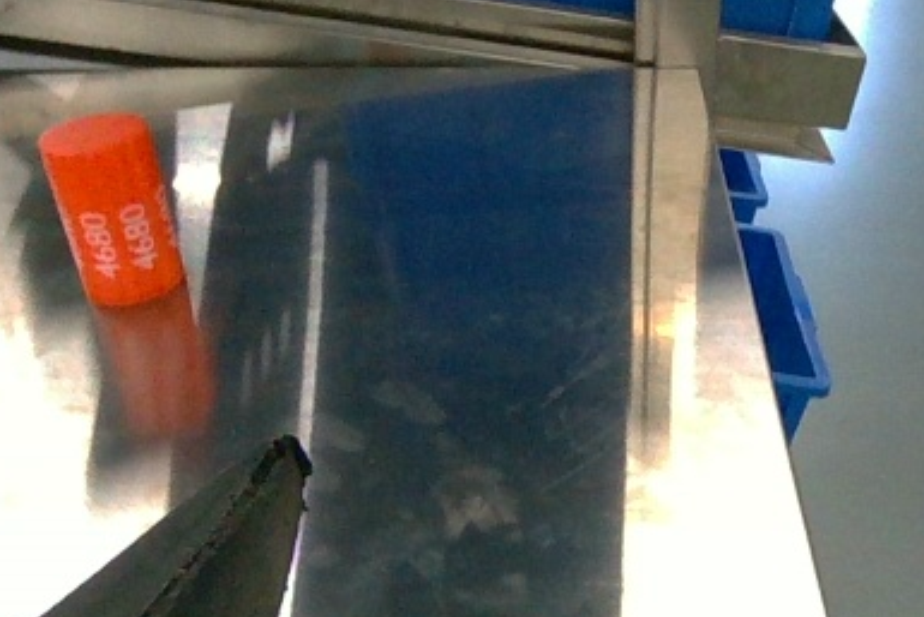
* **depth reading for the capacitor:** 435 mm
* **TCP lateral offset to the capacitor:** 236 mm left
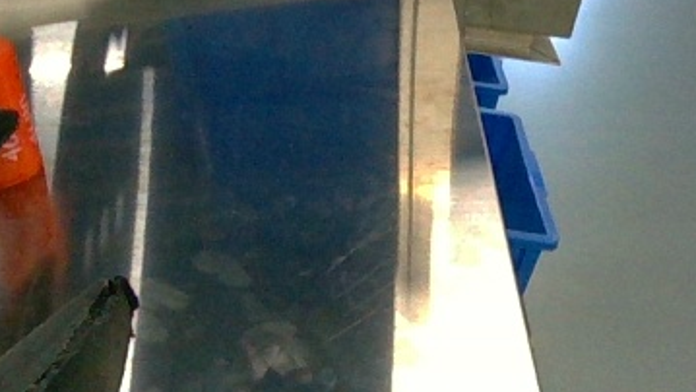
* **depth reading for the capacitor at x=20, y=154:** 467 mm
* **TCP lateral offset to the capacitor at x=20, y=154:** 226 mm left
